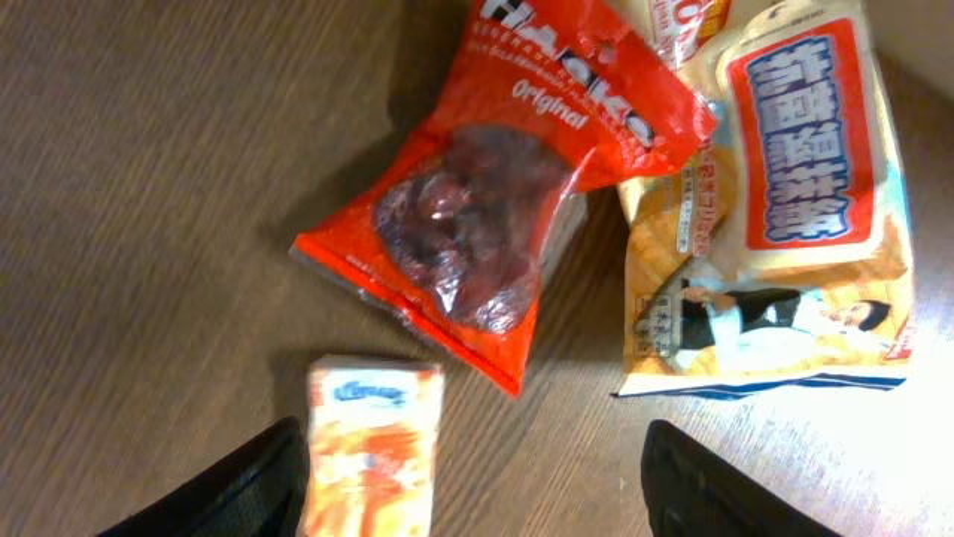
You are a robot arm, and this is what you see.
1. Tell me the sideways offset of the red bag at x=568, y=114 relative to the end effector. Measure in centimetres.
right 3.7 cm
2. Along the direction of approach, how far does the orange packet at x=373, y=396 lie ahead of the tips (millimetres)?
~87 mm
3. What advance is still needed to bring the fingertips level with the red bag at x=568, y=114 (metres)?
~0.127 m
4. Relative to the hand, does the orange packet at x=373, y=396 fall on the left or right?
left
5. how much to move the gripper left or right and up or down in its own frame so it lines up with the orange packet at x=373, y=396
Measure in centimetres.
left 4.1 cm, down 6.0 cm
